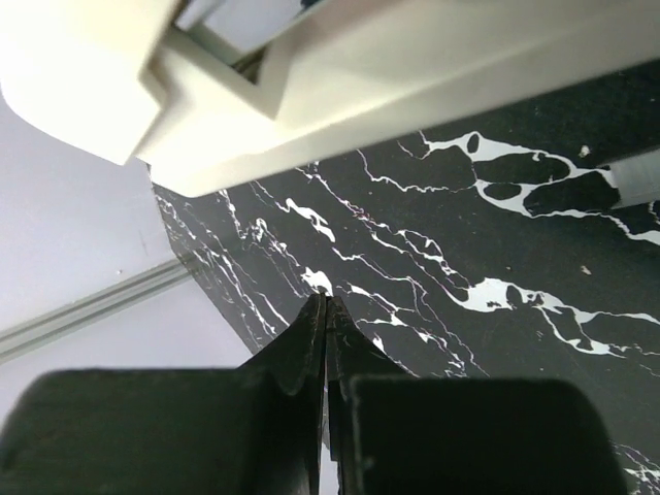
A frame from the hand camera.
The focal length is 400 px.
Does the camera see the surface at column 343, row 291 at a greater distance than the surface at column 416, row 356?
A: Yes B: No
A
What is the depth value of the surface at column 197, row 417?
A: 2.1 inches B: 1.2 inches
B
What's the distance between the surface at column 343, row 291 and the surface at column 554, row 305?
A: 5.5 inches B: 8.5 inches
A
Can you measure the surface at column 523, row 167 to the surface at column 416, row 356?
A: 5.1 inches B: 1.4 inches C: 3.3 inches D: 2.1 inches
A
